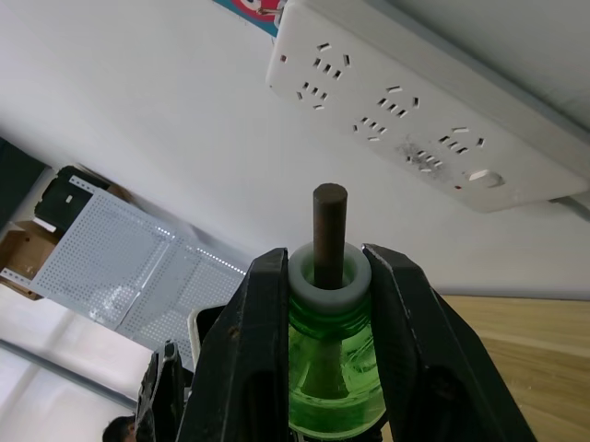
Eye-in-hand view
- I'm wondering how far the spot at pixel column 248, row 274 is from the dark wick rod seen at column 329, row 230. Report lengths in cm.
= 2.1
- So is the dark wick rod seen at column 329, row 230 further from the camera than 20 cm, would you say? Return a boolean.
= false
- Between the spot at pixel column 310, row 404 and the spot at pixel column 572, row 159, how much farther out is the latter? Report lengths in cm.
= 7.1
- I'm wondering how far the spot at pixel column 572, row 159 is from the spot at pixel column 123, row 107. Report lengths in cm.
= 49.2
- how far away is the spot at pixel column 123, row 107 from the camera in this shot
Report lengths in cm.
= 47.8
